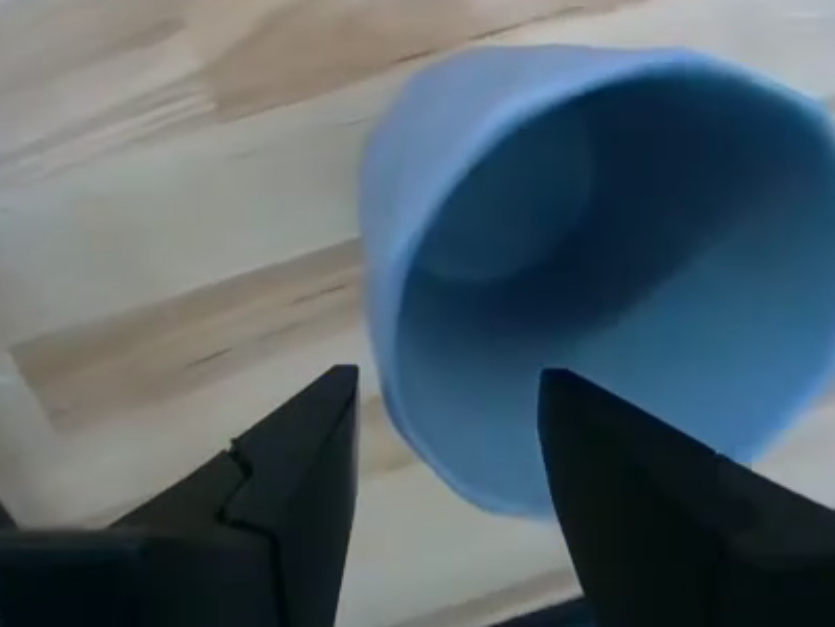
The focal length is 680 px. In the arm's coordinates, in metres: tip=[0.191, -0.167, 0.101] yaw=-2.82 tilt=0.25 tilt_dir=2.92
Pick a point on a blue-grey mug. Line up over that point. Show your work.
Blue-grey mug: at (615, 207)
Where the gripper would land: (348, 183)
Error right in the image ≈ 0.070 m
Error up in the image ≈ -0.002 m
Image right, in the arm's axes = (cos(yaw), sin(yaw)) = (cos(-2.82), sin(-2.82)) = (-0.949, -0.316)
Image up, in the arm's axes = (-sin(yaw), cos(yaw)) = (0.316, -0.949)
Move = error right × image right + error up × image up = 0.070 × (-0.949, -0.316) + (-0.002) × (0.316, -0.949) = (-0.067, -0.020) m
New position = tip + move = (0.191, -0.167) + (-0.067, -0.020) = (0.124, -0.187) m
Distance to move = √((-0.067)² + (-0.020)²) = 0.070 m
Lined up before the move (within 0.02 m)? 0.070 ≥ 0.02, so no
